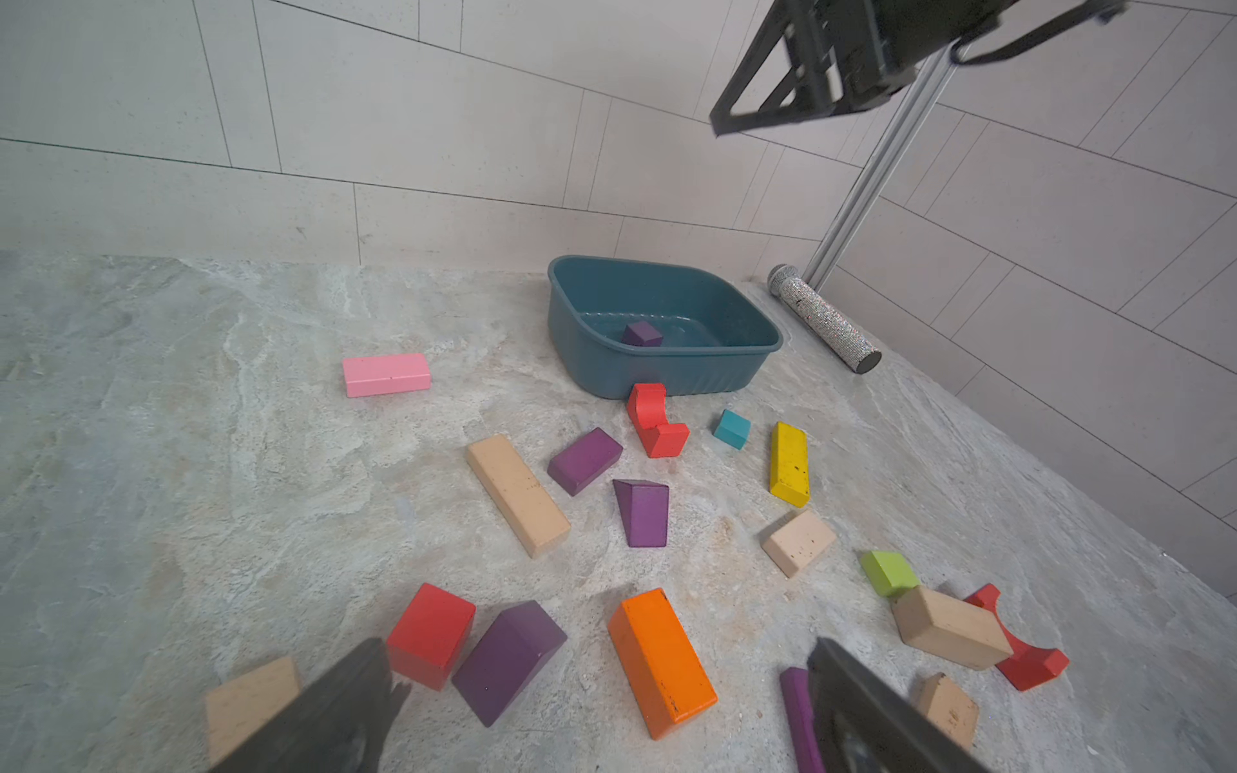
In the picture, would the purple brick located at <522, 639> be moved right or left to get to the green block located at <891, 575>?
Answer: right
Would the orange block located at <667, 677> be too wide to fit between fingers spread 2 cm apart? (yes/no)
Answer: yes
I need the image direction: is the yellow block located at <788, 471> up or down from the orange block located at <667, 677> in this shot?
Answer: up
Seen from the camera, does the orange block located at <667, 677> have to move closer or farther to get over to the yellow block located at <788, 471>?
Answer: farther
Please state whether the yellow block located at <788, 471> is down or up from the purple brick located at <522, 639> in the image frame.
Answer: up
Compared with the yellow block located at <788, 471>, is the purple brick located at <522, 639> closer to the camera or farther from it?
Answer: closer
